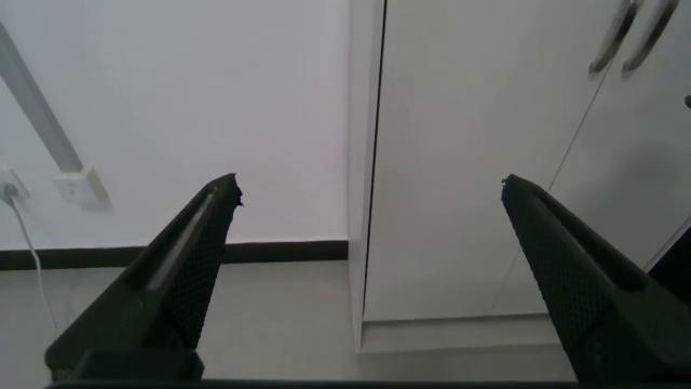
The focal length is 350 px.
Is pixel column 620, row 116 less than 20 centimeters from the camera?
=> no
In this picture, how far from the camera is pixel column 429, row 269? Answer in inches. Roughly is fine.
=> 19
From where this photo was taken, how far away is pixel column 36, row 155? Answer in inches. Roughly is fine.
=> 23
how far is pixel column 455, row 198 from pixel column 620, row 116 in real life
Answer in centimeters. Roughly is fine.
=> 18
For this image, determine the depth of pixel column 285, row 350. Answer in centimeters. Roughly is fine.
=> 65
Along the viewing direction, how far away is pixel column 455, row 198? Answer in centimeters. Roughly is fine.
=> 41
